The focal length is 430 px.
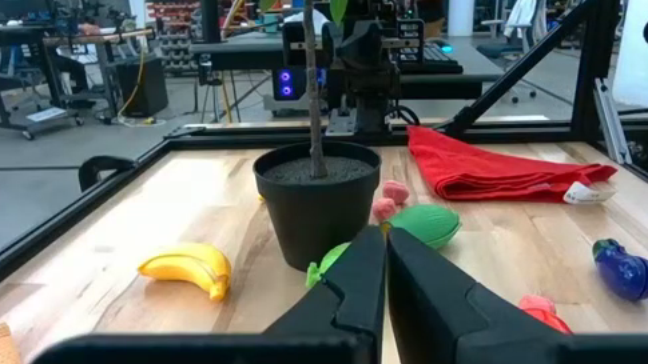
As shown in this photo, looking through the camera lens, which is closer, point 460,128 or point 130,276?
point 130,276

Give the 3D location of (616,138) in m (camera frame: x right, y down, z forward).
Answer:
(0.512, -0.077, 0.726)

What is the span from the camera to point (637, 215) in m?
0.529

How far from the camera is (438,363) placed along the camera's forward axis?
0.208 feet

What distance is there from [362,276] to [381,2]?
54.9 centimetres

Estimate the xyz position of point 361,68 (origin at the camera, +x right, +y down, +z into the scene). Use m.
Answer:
(0.065, -0.194, 0.733)

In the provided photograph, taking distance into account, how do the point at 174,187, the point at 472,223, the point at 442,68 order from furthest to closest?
1. the point at 442,68
2. the point at 174,187
3. the point at 472,223

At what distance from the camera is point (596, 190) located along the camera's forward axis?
1.877ft

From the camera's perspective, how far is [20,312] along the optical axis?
0.434 metres

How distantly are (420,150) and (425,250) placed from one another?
0.697 meters

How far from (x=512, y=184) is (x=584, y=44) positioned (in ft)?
1.207

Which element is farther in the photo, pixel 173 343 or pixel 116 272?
pixel 116 272

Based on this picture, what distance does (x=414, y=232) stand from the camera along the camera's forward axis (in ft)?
1.473

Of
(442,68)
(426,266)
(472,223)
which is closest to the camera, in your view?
(426,266)

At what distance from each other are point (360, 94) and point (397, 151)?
13.0cm

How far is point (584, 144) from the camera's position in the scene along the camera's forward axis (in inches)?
31.29

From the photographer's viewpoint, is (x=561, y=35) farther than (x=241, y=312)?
Yes

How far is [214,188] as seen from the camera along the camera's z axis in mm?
698

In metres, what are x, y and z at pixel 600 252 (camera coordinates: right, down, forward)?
(0.271, 0.069, 0.410)

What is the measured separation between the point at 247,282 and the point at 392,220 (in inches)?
6.53

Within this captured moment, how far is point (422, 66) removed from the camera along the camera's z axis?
4.041 feet

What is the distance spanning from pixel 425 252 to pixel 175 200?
62.3cm

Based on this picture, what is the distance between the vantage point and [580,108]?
80.2 centimetres
